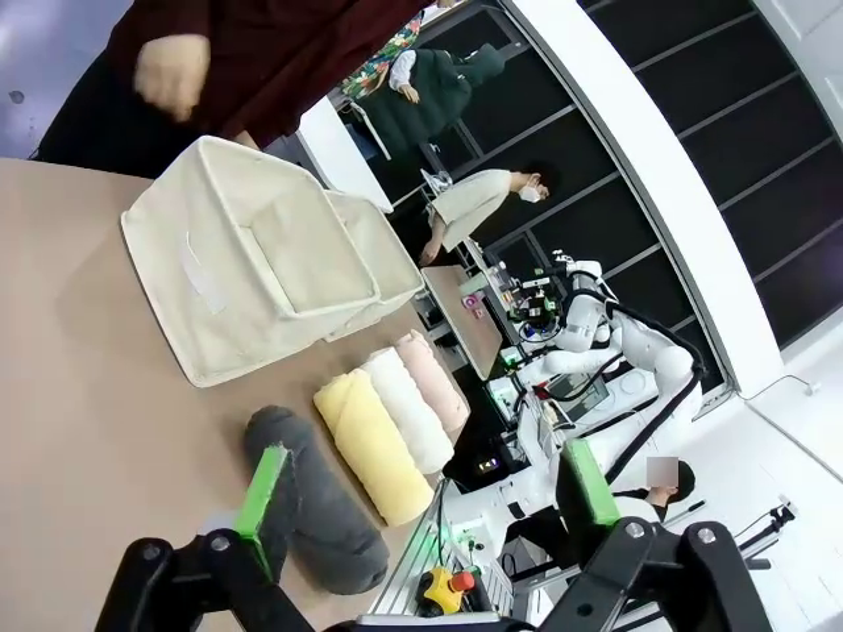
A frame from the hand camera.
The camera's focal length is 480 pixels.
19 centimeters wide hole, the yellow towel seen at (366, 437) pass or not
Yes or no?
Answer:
Yes.
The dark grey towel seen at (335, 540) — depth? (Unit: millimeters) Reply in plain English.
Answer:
Looking through the camera, the dark grey towel seen at (335, 540) is about 436 millimeters away.
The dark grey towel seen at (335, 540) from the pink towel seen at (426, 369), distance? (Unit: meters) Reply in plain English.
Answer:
Measured in 3D, the distance from the dark grey towel seen at (335, 540) to the pink towel seen at (426, 369) is 0.526 meters.
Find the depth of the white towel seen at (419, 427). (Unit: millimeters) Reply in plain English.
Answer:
In this image, the depth of the white towel seen at (419, 427) is roughly 738 millimeters.
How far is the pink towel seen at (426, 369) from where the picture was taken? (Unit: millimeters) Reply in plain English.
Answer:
The pink towel seen at (426, 369) sits 937 millimeters from the camera.
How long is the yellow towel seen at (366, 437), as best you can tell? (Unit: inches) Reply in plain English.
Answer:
The object referred to as the yellow towel seen at (366, 437) is roughly 8.3 inches long.
